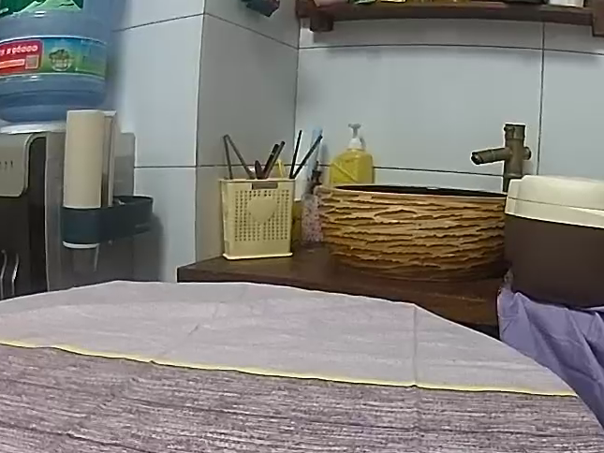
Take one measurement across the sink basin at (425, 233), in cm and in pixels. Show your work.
Physical size ≈ 14.6 cm
Opposite edges: (410, 277), (413, 186)
Size in the image = √((413 − 410)² + (277 − 186)²) = 91 px
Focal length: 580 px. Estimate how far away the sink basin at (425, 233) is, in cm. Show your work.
Depth = focal length × physical size / size in the image = 580 × 14.6 / 91 = 93.1 cm
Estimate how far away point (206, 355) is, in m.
0.552
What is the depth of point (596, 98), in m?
1.140
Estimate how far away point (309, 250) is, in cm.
117.7
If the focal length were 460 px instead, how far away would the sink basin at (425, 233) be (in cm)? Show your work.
Depth = focal length × physical size / size in the image = 460 × 14.6 / 91 = 73.8 cm
